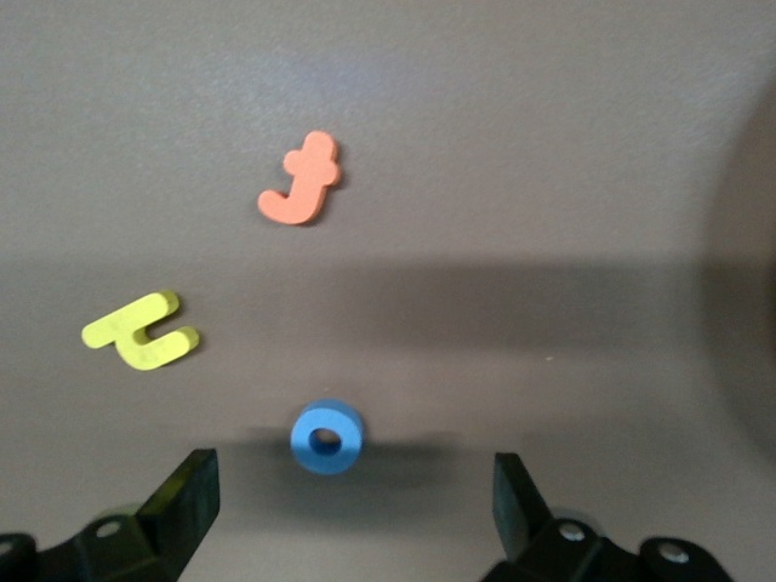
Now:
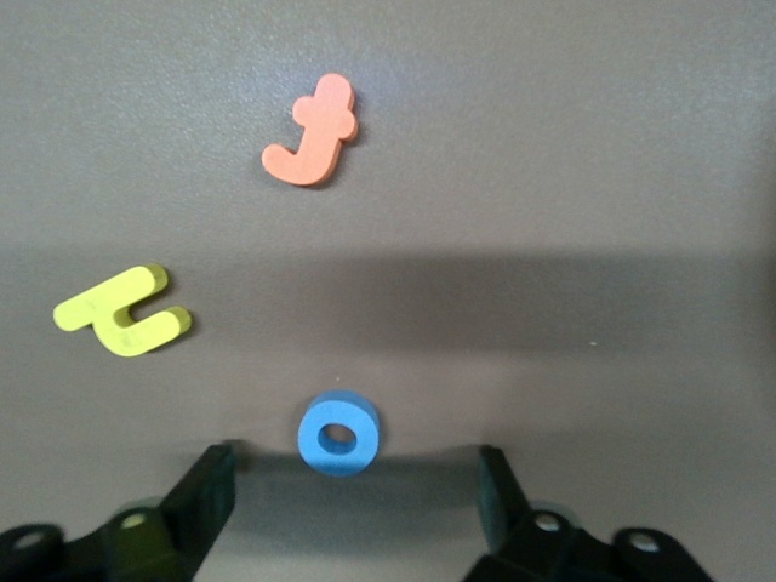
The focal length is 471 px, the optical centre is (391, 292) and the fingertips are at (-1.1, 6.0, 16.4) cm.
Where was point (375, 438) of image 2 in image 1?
[358, 441]
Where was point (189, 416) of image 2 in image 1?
[197, 421]
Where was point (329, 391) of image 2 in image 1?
[317, 400]
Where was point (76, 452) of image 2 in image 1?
[99, 453]
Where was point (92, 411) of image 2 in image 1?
[113, 417]
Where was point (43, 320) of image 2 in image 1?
[72, 338]
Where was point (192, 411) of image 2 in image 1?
[199, 417]
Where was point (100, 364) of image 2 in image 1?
[120, 376]
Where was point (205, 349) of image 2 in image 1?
[211, 363]
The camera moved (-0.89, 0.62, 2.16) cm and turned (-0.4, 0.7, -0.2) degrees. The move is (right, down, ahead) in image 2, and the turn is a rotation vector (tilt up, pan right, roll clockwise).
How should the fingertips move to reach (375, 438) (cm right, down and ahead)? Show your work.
Same point in image 1: (358, 441)
Lens distortion: small
Corrected for the turn = (358, 441) rotated by (0.4, -0.7, 0.2) degrees = (352, 437)
Shift in x = 352 - 375 = -23 px
Pixels from centre = 352 - 391 = -39 px
Depth = (focal length × move right - pixels from centre × move ahead) / shift = (471 × (-0.89) - (-39) × 2.16) / (-23) = (-419.19 - (-84.24)) / (-23) = -334.95 / (-23) = 14.6 cm
Right of the camera = (x - centre x) × depth / focal length = (375 - 391) × 14.6 / 471 = -0.5 cm
Down from the camera = (y - centre y) × depth / focal length = (438 - 292) × 14.6 / 471 = 4.5 cm
From the fingertips = (right, down, depth) - fingertips = (-0.5, 4.5, 14.6) - (-1.1, 6.0, 16.4) = (0.6, -1.5, -1.8) cm
Would closing now pinch that exact spot? maybe
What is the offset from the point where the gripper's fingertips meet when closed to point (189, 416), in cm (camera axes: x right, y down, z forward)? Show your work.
Same point in image 1: (197, 421)
Lens distortion: small
Corrected for the turn = (197, 421) rotated by (0.4, -0.7, 0.2) degrees = (190, 417)
Shift in x = 190 - 189 = 1 px, too small to triangulate
Depth by eye ≈ 14.9 cm
Right of the camera = (x - centre x) × depth / focal length = (189 - 391) × 14.9 / 471 = -6.4 cm
Down from the camera = (y - centre y) × depth / focal length = (416 - 292) × 14.9 / 471 = 3.9 cm
From the fingertips = (right, down, depth) - fingertips = (-6.4, 3.9, 14.9) - (-1.1, 6.0, 16.4) = (-5.3, -2.1, -1.5) cm
Would closing now pinch that exact spot? no
